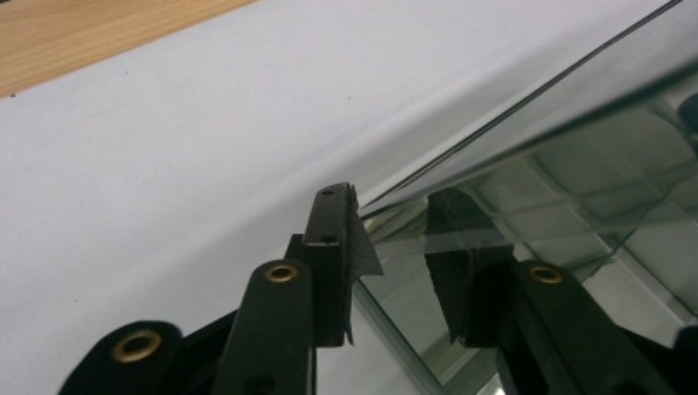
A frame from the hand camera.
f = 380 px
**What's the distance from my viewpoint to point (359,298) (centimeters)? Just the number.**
18.1

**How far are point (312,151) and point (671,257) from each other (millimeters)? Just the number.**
196

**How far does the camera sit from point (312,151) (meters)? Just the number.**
0.212

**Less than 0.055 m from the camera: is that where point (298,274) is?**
no

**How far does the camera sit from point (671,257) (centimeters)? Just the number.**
19.0

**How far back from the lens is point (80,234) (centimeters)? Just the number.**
17.8

